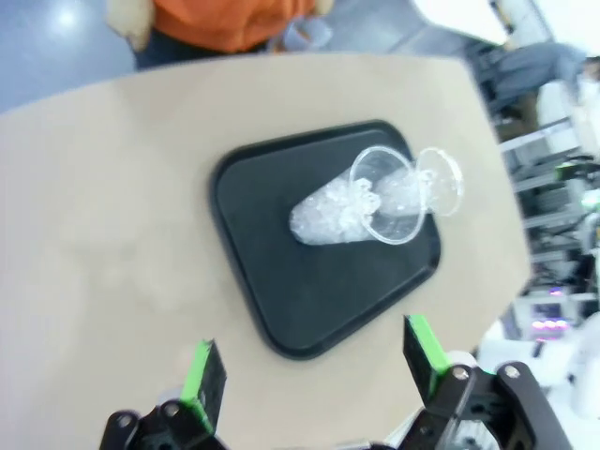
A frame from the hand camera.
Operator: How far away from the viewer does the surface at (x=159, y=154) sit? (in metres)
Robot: 0.344
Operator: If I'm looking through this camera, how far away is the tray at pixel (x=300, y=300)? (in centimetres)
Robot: 41.3
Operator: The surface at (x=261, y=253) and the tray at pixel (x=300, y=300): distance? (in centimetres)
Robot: 7.7
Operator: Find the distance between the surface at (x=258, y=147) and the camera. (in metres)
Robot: 0.396
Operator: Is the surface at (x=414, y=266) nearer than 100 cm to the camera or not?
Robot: yep
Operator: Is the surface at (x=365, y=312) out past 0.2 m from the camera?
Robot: yep
